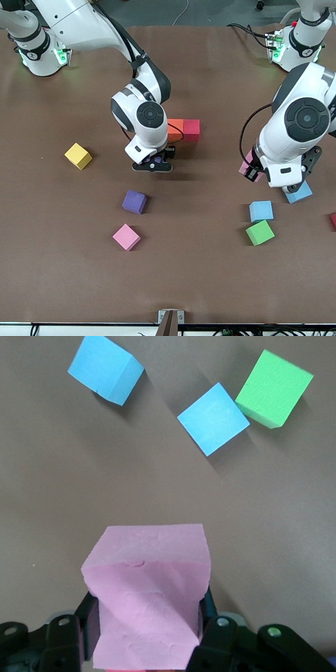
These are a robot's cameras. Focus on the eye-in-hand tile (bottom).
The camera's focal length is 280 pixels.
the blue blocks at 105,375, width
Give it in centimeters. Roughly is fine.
8

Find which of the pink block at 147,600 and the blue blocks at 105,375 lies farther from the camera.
blue blocks

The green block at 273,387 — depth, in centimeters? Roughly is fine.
30

